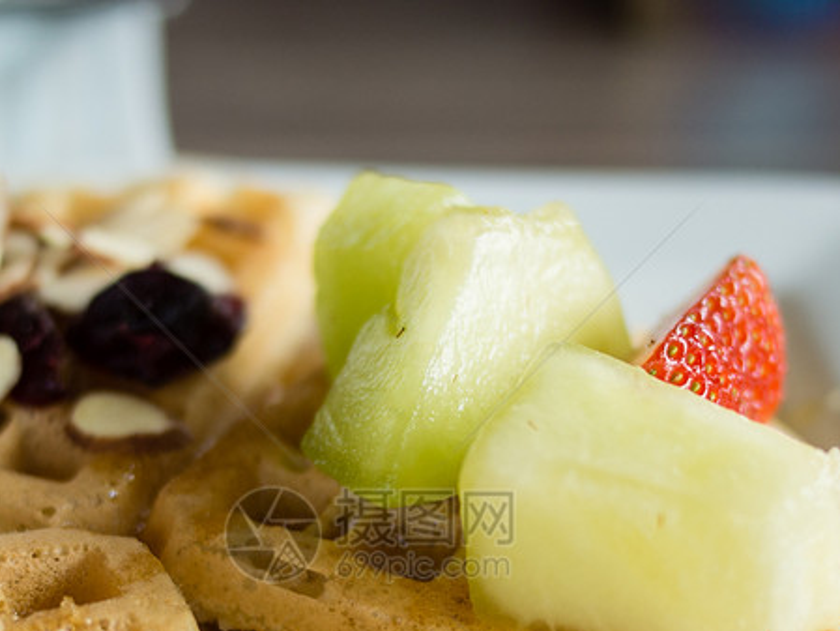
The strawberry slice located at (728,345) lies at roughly 17.6 centimetres from the camera.
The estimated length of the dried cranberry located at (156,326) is 2.0 centimetres.
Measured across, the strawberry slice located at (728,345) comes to 1.5 centimetres.
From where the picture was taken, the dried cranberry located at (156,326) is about 19.4 centimetres away.
